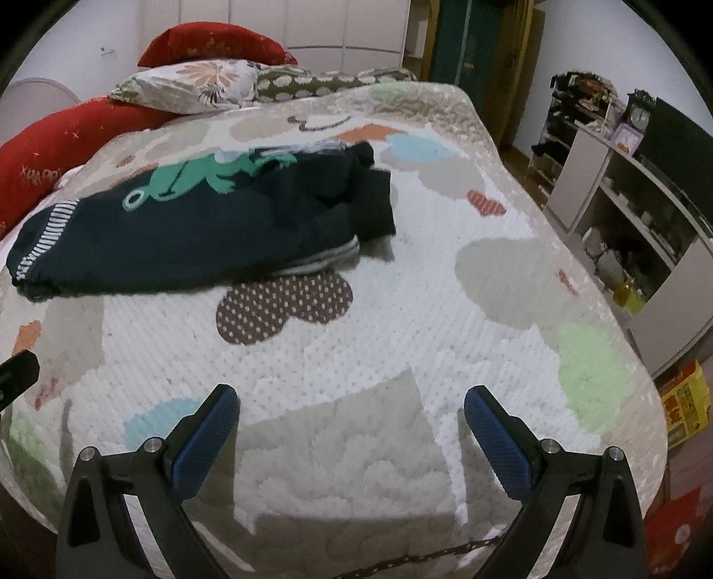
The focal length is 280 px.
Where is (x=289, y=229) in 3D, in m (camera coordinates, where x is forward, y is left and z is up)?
(0.167, 0.039, 0.050)

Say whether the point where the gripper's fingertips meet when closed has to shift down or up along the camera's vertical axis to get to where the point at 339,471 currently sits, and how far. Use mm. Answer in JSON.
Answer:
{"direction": "down", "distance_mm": 32}

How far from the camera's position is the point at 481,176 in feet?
0.886

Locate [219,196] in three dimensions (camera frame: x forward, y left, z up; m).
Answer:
(0.194, 0.109, 0.091)

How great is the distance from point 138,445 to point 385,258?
0.184 meters

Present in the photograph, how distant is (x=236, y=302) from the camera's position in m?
0.147

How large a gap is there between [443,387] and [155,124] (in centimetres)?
87.0

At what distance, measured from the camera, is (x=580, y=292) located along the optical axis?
178 millimetres

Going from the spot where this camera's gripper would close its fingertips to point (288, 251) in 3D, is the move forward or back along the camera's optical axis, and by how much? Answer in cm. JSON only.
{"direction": "forward", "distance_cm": 2.4}

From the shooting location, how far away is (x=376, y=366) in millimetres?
130

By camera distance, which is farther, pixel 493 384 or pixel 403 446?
pixel 493 384

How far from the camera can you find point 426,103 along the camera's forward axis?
1.226ft

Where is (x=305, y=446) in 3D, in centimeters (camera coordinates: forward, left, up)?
(10.4, 1.9, -5.9)

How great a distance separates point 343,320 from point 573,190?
159.9 centimetres

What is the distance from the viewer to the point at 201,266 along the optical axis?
0.499ft

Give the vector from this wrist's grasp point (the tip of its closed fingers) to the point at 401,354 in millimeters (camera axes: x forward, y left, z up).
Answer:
(5, -24, 13)

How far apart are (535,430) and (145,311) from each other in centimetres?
23.8

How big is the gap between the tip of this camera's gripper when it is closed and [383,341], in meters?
0.026

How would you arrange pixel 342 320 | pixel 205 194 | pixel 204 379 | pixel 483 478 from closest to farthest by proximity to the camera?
pixel 483 478 → pixel 204 379 → pixel 342 320 → pixel 205 194

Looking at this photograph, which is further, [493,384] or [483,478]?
[493,384]

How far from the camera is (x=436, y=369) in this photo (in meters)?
0.130

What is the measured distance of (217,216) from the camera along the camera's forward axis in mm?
181

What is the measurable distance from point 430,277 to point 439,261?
0.018 metres

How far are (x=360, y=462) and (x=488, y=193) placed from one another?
0.278 metres

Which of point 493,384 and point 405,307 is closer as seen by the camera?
point 493,384

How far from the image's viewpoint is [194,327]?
0.441ft

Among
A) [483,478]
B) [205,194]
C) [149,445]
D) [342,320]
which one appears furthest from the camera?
[205,194]
